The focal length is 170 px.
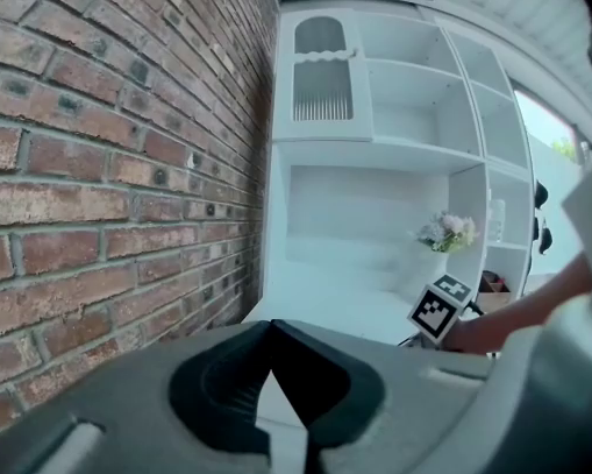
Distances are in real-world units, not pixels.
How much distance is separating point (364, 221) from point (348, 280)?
0.862ft

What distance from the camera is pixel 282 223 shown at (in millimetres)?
674

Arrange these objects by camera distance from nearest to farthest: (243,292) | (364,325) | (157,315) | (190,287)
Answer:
(157,315), (190,287), (364,325), (243,292)

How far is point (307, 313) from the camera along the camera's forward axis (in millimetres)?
486

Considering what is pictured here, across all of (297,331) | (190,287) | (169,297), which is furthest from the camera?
(190,287)

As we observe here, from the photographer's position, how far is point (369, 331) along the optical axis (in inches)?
16.35

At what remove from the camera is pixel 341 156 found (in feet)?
1.96

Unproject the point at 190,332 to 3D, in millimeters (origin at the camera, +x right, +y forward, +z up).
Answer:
(-266, 371, -251)

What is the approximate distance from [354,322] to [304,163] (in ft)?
2.02

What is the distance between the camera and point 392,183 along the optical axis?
28.55 inches

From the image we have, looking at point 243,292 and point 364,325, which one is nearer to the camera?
point 364,325

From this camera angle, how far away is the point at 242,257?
673 mm

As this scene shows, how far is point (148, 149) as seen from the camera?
0.22 meters

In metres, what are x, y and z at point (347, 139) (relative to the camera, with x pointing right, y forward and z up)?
(0.152, 0.463, 0.278)

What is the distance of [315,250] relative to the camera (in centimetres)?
81.5

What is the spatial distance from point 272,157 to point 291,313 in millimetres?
472

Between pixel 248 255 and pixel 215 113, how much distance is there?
21.38 inches

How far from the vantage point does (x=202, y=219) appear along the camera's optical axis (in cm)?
40.4

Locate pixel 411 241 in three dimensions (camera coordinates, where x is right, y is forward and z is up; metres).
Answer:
(0.521, 0.738, -0.022)

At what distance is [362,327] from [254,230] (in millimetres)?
561

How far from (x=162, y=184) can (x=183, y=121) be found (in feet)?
0.49

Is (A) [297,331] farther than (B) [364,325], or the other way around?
(B) [364,325]

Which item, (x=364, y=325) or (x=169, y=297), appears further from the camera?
(x=364, y=325)
